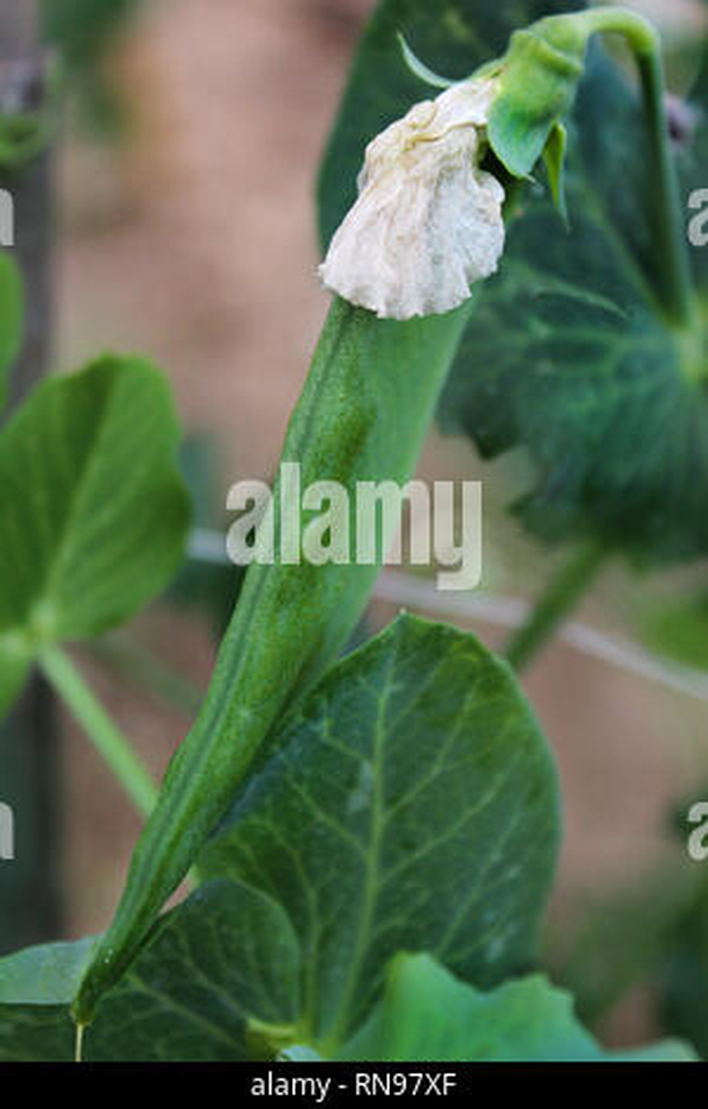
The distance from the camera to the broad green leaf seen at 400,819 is 18.7 centimetres.
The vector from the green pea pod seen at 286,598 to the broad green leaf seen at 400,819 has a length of 3.2 centimetres.
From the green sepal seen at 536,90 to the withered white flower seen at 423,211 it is 1.3 centimetres.
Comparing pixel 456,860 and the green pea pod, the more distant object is pixel 456,860.
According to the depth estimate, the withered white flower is 15.8 centimetres from the camera.
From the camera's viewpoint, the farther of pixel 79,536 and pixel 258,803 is pixel 79,536.
